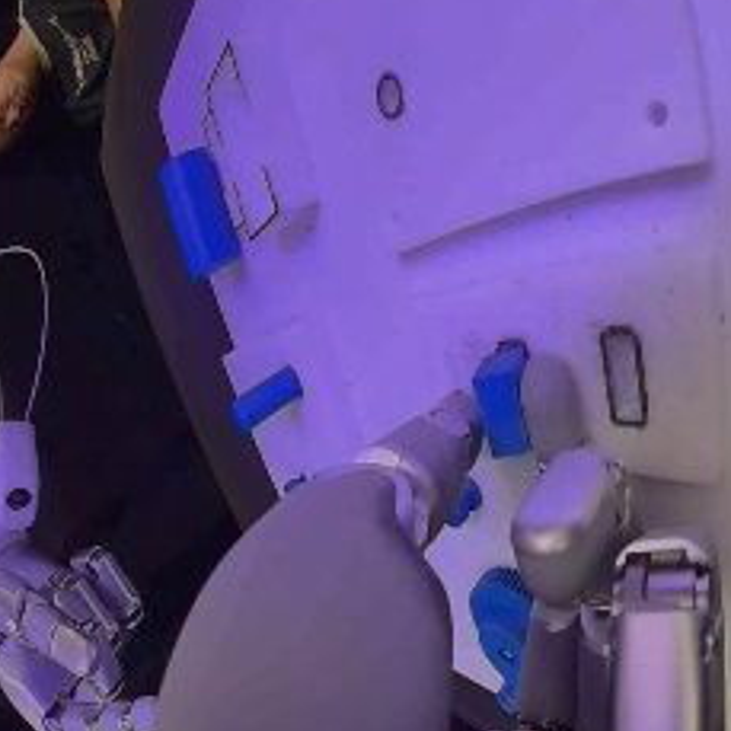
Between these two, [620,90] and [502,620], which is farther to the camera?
[502,620]

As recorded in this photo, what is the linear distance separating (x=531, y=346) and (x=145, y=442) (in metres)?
1.060

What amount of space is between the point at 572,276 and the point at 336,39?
11.6cm

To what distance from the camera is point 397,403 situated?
0.202m

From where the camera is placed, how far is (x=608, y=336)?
104 millimetres

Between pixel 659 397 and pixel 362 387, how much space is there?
0.147 metres

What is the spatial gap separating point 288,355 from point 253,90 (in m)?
0.114

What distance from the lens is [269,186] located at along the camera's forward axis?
19.3 cm

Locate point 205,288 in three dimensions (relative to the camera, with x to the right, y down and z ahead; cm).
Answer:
(-13.6, -5.4, 37.2)

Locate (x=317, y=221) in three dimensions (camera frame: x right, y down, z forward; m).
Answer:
(-0.024, -0.053, 0.206)

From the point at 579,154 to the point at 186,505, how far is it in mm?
1117

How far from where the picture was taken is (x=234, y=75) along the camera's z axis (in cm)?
19.4

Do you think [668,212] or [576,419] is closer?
[668,212]

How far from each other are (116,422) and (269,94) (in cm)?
96.5

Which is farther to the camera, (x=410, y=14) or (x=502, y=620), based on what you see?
(x=502, y=620)

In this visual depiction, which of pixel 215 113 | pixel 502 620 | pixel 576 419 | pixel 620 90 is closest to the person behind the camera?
pixel 620 90

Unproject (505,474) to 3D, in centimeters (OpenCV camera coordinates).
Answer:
(5.5, 3.4, 16.4)

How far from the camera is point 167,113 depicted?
31.7cm

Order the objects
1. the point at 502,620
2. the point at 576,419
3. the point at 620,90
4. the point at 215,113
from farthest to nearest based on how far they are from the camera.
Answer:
1. the point at 215,113
2. the point at 502,620
3. the point at 576,419
4. the point at 620,90

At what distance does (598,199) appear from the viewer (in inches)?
4.08

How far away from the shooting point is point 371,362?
20.8 centimetres

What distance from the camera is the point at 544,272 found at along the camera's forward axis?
116 millimetres

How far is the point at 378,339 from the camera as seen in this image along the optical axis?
199 millimetres
